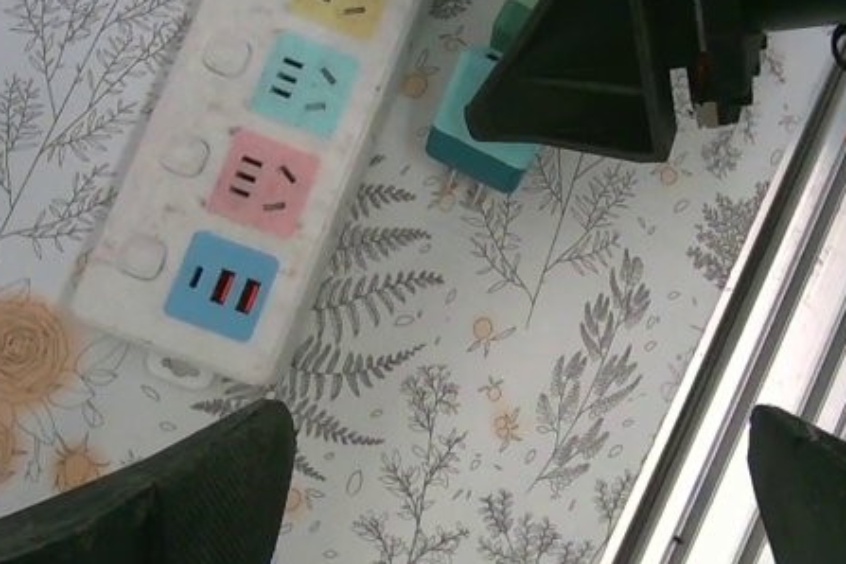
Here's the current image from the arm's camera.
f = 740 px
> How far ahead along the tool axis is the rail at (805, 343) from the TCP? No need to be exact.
Something like 13 cm.
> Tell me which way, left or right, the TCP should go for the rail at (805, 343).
The rail at (805, 343)? right.
